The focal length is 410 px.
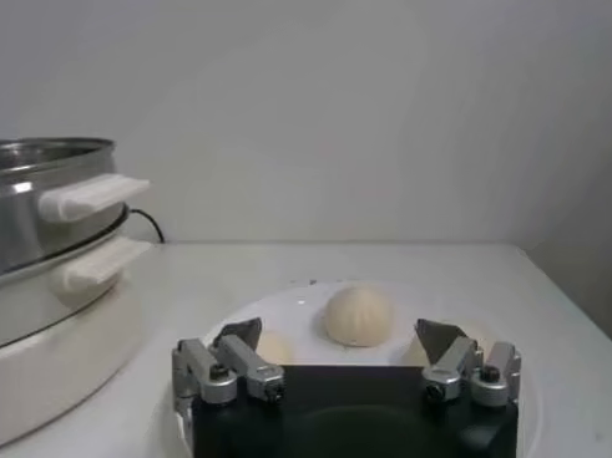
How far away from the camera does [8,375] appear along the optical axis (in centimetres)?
31.5

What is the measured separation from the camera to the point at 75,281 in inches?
13.15

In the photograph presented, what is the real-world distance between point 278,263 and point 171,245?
0.705ft

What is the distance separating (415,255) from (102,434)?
506 millimetres

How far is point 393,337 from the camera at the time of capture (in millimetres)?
439

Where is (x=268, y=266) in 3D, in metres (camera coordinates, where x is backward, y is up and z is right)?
(-0.669, -0.062, -0.060)

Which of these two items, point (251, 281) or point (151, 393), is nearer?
point (151, 393)

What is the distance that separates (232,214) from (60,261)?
0.408 m

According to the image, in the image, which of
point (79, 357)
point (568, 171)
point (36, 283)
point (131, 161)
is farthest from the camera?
point (131, 161)

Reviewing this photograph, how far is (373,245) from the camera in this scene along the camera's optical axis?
727 millimetres

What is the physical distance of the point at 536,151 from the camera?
63.6cm

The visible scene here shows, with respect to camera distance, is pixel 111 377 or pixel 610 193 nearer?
pixel 111 377

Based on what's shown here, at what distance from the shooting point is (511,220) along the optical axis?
68.0cm

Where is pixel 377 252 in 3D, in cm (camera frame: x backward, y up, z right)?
(-71.0, -4.0, 12.5)

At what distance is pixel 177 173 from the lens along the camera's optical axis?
719mm

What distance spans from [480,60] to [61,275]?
1.983 ft

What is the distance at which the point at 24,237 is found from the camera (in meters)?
0.307

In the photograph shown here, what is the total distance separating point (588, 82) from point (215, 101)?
578 millimetres

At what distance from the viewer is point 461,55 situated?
0.601 meters

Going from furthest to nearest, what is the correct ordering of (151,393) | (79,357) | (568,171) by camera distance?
(568,171) → (151,393) → (79,357)

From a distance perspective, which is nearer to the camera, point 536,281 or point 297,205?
point 536,281

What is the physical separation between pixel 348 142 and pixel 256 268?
0.254m

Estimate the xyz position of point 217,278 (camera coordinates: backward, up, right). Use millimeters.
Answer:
(-632, -75, -135)
